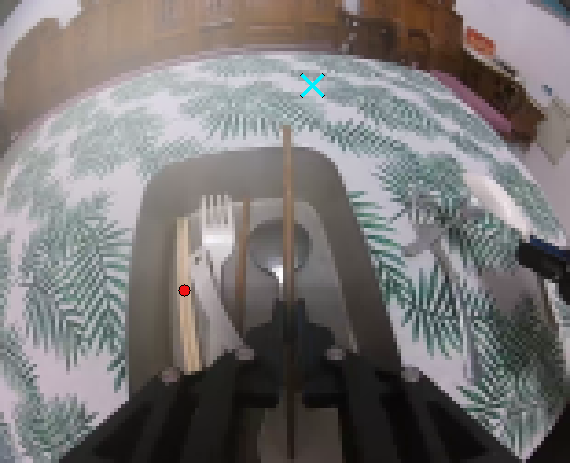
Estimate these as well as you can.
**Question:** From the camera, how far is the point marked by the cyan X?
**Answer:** Around 0.346 m.

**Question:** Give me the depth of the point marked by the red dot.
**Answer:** I'd say 0.151 m.

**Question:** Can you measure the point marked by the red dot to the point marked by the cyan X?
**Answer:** roughly 0.359 m

